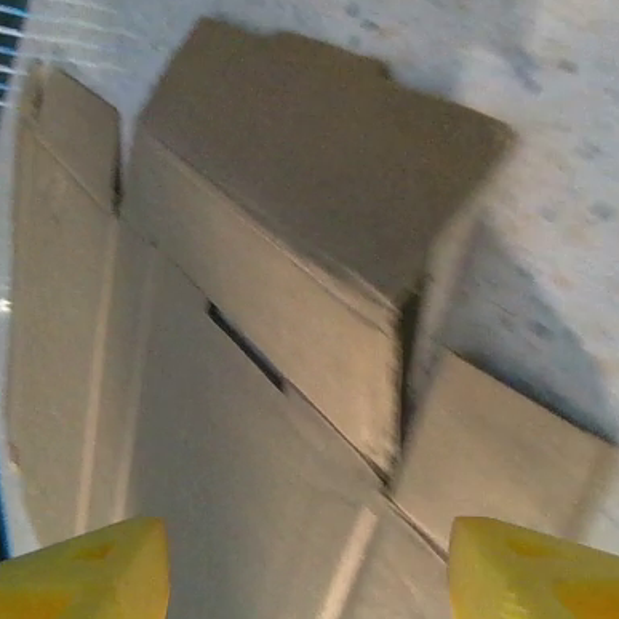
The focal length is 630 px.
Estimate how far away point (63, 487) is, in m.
0.44
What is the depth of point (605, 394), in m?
0.13
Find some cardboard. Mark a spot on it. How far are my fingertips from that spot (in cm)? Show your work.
Where the fingertips would meet: pixel (307, 550), depth ≈ 9.3 cm
Cardboard: pixel (490, 455), depth ≈ 14.6 cm
Forward = object depth − fingertip depth = 14.6 − 9.3 = 5.3 cm
Right of the fingertips ≈ 4.3 cm
Down from the fingertips ≈ -0.3 cm
Distance = √(forward² + right² + down²) = √(5.3² + 4.3² + (-0.3)²) = 6.8 cm
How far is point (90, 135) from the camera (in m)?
0.35
